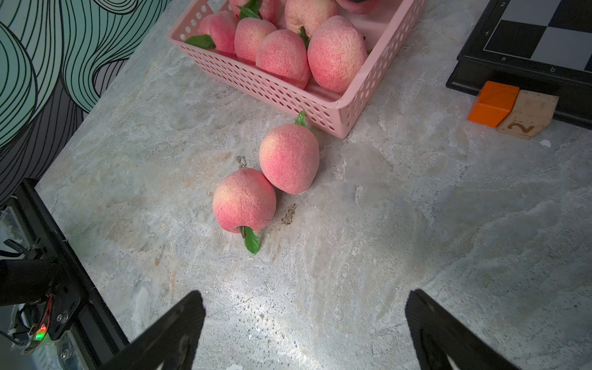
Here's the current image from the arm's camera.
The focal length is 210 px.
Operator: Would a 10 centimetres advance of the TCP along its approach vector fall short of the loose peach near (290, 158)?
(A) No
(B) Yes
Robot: (B)
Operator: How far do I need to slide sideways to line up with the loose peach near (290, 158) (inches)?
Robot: 0.5 inches left
